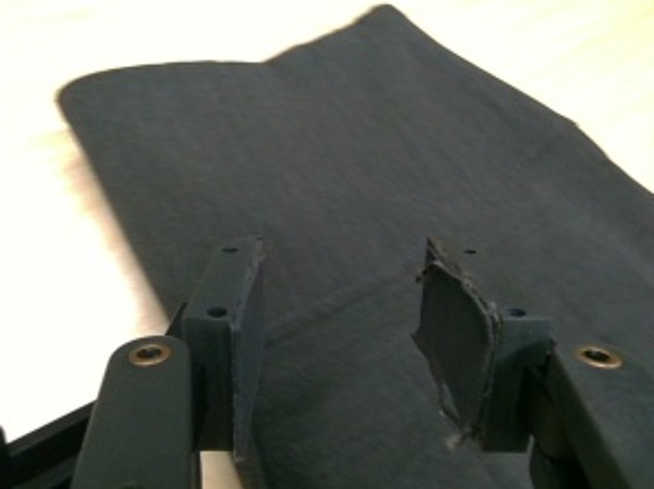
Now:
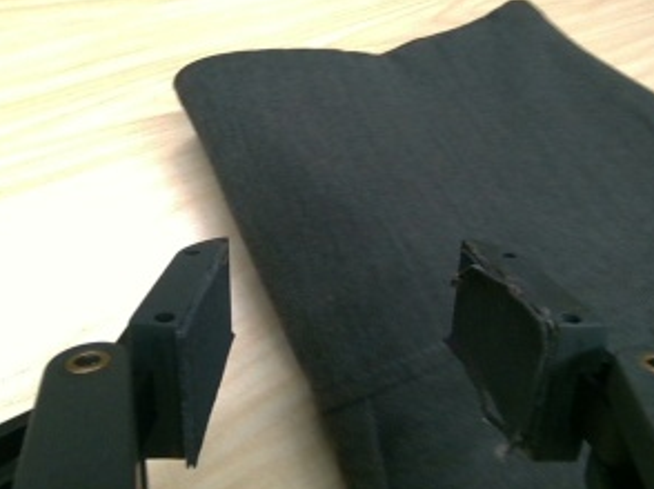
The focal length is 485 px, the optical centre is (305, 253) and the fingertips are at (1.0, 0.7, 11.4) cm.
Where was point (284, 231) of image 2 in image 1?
[157, 227]
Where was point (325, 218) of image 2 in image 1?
[191, 212]
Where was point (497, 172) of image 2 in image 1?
[362, 160]
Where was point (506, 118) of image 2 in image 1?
[372, 112]
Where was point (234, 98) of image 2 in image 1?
[109, 112]
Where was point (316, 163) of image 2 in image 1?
[186, 164]
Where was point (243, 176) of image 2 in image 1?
[120, 181]
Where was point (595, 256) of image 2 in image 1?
[444, 226]
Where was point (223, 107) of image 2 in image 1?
[99, 121]
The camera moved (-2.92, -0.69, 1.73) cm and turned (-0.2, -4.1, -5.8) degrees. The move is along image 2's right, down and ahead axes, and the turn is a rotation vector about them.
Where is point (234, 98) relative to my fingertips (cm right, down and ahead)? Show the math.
In image 1: (109, 112)
Lens distortion: small
Without the rotation = (109, 112) rotated by (0.2, 4.1, 5.8) degrees = (163, 97)
Disparity in x = 163 − 234 = -71 px
Pixels from centre = 163 − 305 = -142 px
Depth = (focal length × move right − pixels from centre × move ahead) ÷ disparity = (485 × (-2.92) − (-142) × 1.73) ÷ (-71) = (-1416.2 − (-245.66)) ÷ (-71) = -1170.54 ÷ (-71) = 16.5 cm
Right of the camera = (x − centre x) × depth ÷ focal length = (234 − 305) × 16.5 ÷ 485 = -2.4 cm
Down from the camera = (y − centre y) × depth ÷ focal length = (98 − 253) × 16.5 ÷ 485 = -5.3 cm
From the fingertips = (right, down, depth) − fingertips = (-2.4, -5.3, 16.5) − (1.0, 0.7, 11.4) = (-3.4, -6.0, 5.1) cm
If I closed now, would that point be between the fingertips? no
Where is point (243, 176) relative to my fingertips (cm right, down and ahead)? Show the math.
In image 1: (120, 181)
Lens distortion: small
Without the rotation = (120, 181) rotated by (0.2, 4.1, 5.8) degrees = (167, 165)
Disparity in x = 167 − 243 = -76 px
Pixels from centre = 167 − 305 = -138 px
Depth = (focal length × move right − pixels from centre × move ahead) ÷ disparity = (485 × (-2.92) − (-138) × 1.73) ÷ (-76) = (-1416.2 − (-238.74)) ÷ (-76) = -1177.46 ÷ (-76) = 15.5 cm
Right of the camera = (x − centre x) × depth ÷ focal length = (243 − 305) × 15.5 ÷ 485 = -2.0 cm
Down from the camera = (y − centre y) × depth ÷ focal length = (176 − 253) × 15.5 ÷ 485 = -2.5 cm
From the fingertips = (right, down, depth) − fingertips = (-2.0, -2.5, 15.5) − (1.0, 0.7, 11.4) = (-3.0, -3.2, 4.1) cm
If I closed now, would that point be between the fingertips? no
